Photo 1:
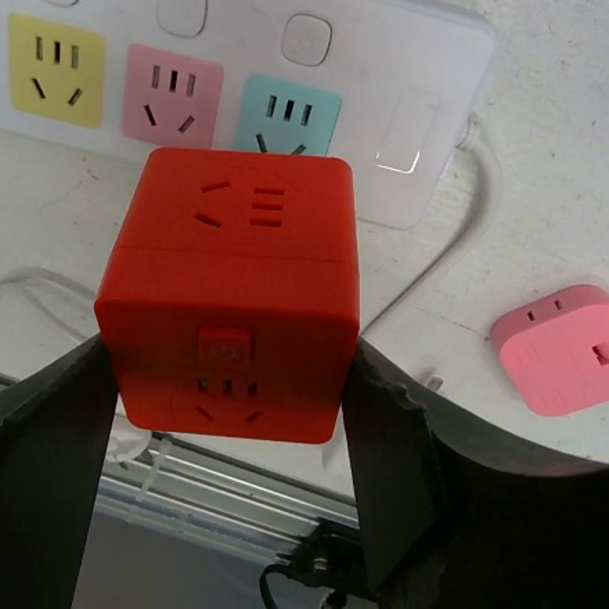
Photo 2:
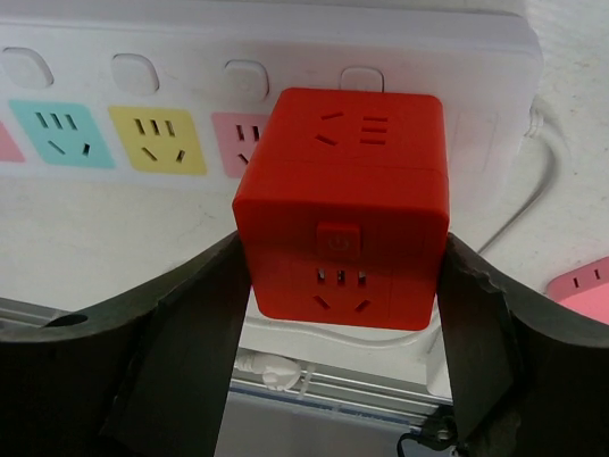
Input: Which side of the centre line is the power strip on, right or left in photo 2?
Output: Left.
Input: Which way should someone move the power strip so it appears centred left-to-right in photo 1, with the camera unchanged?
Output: Right.
